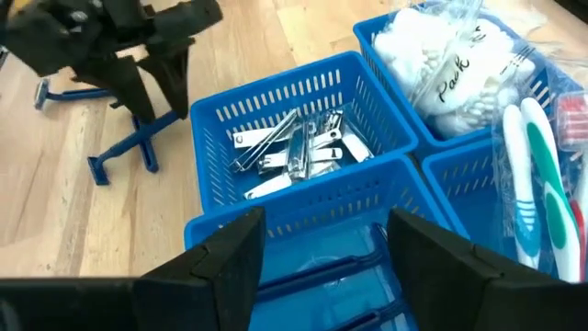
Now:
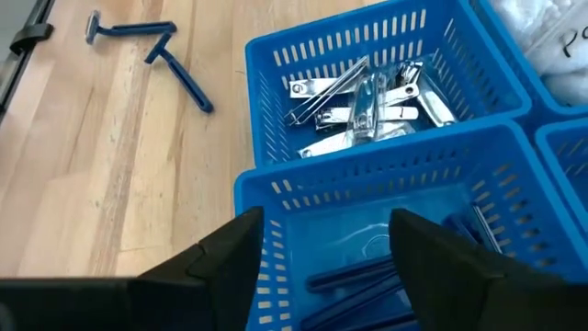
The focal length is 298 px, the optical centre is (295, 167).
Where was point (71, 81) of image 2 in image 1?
[18, 146]
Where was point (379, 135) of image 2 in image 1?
[311, 174]
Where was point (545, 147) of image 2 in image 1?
[429, 174]
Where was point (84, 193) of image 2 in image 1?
[33, 258]
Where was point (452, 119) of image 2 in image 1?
[370, 155]
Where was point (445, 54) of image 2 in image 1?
[359, 103]
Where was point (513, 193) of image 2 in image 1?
[414, 212]
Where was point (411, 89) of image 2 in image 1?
[334, 133]
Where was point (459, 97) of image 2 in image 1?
[374, 137]
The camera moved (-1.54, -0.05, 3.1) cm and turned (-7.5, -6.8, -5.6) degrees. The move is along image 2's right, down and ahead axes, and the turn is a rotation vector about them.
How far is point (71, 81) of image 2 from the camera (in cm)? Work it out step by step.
In image 1: (18, 146)
Lens distortion: small
Without the rotation = (18, 146) rotated by (7.5, 6.8, 5.6) degrees = (77, 87)
Parallax in x = 77 − 71 = 6 px, too small to triangulate
Estimated depth ≈ 33.7 cm
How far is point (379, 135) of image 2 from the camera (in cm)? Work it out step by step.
In image 1: (311, 174)
Lens distortion: small
Without the rotation = (311, 174) rotated by (7.5, 6.8, 5.6) degrees = (348, 138)
Parallax in x = 348 − 379 = -31 px
Pixels from centre = 348 − 295 = 53 px
Depth = (focal length × move right − pixels from centre × move ahead) ÷ parallax = (298 × (-1.54) − 53 × 3.1) ÷ (-31) = (-458.92 − 164.3) ÷ (-31) = -623.22 ÷ (-31) = 20.1 cm
